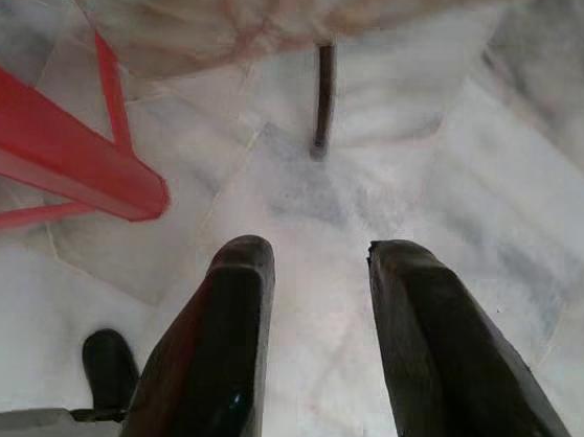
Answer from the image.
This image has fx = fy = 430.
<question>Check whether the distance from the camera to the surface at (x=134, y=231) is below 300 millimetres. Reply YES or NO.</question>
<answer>NO.</answer>
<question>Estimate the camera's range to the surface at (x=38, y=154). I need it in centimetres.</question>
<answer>37.3</answer>
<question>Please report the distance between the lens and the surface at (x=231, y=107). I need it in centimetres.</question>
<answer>68.0</answer>
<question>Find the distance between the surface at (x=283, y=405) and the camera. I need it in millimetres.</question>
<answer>633</answer>
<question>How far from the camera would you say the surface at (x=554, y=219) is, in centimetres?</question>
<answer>68.7</answer>
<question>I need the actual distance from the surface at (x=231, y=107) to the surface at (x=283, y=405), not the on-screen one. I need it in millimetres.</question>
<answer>473</answer>
